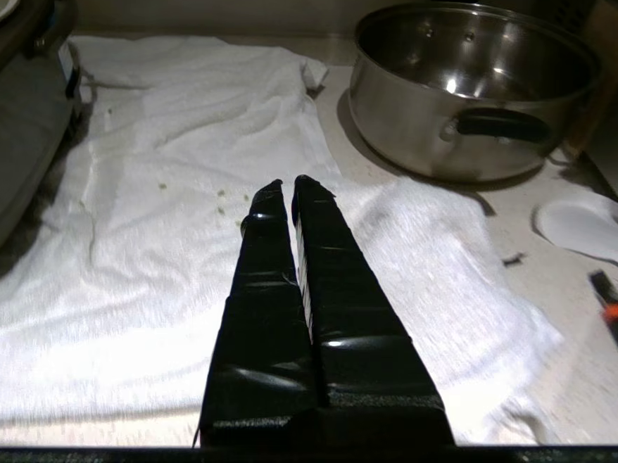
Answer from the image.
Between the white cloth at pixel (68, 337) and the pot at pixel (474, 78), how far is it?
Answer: roughly 54.8 cm
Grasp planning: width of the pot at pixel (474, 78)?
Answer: roughly 22.7 cm
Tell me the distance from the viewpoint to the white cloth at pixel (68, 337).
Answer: roughly 35.3 cm
